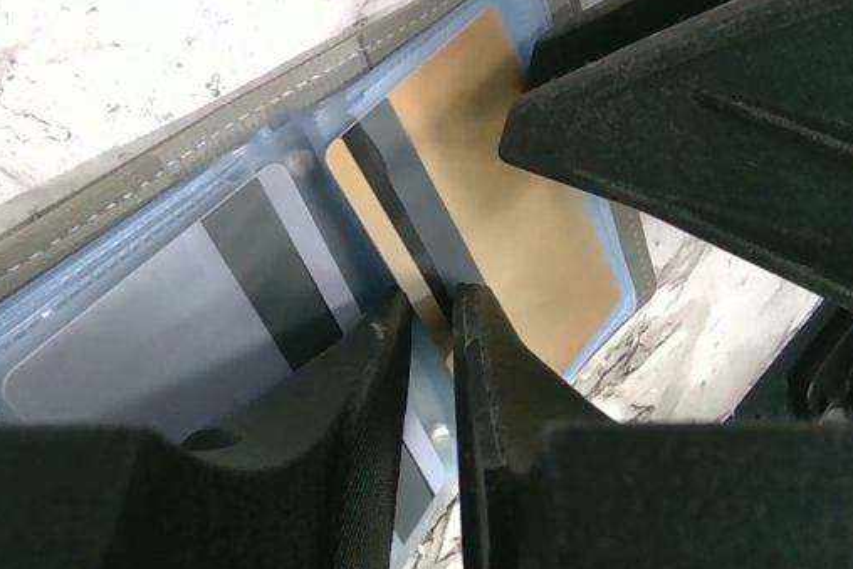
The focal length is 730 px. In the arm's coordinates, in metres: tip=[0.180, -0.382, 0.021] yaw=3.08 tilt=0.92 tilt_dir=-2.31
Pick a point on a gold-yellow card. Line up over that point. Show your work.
Gold-yellow card: at (506, 200)
Where the gripper would land: (404, 287)
Offset right in the image ≈ 0.022 m
Offset up in the image ≈ 0.018 m
Image right, in the arm's axes = (cos(yaw), sin(yaw)) = (cos(3.08), sin(3.08)) = (-0.998, 0.062)
Image up, in the arm's axes = (-sin(yaw), cos(yaw)) = (-0.062, -0.998)
Move = offset right × image right + offset up × image up = 0.022 × (-0.998, 0.062) + 0.018 × (-0.062, -0.998) = (-0.023, -0.017) m
Goal = tip + move = (0.180, -0.382) + (-0.023, -0.017) = (0.157, -0.399) m
Length of the move = √((-0.023)² + (-0.017)²) = 0.029 m
Already lined up (within 0.02 m)? 0.029 ≥ 0.02, so no
